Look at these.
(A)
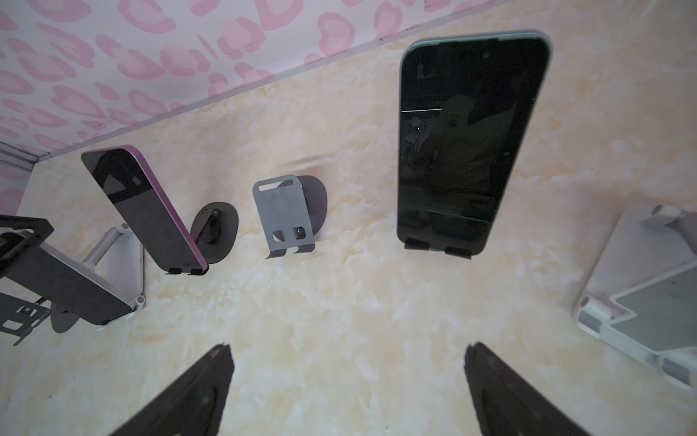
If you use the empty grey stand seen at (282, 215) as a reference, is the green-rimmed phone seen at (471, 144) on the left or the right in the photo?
right
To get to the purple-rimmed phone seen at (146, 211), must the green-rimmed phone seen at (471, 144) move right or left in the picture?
left
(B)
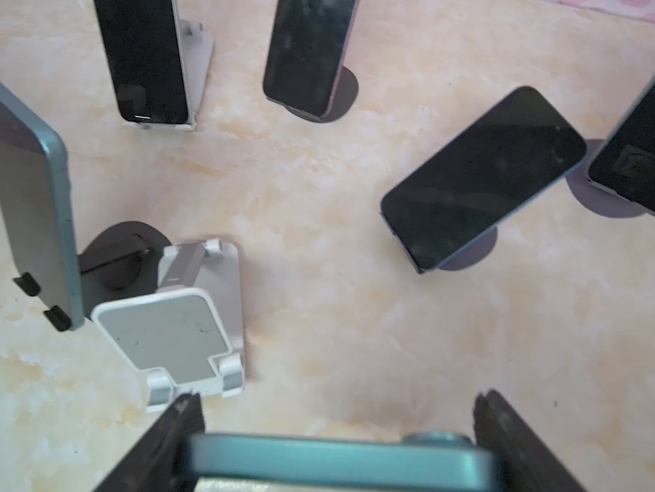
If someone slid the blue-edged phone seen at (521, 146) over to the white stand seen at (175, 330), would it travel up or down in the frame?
down
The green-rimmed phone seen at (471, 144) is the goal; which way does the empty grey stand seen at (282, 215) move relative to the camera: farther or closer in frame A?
closer
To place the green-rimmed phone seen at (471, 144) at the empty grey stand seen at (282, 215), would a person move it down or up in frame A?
down
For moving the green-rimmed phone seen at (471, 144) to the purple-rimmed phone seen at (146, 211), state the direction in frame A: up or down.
down
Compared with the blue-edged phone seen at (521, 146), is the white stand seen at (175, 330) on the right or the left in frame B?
left
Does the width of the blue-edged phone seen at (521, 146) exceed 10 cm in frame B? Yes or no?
no
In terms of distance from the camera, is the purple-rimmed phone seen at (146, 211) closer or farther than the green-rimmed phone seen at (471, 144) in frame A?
farther
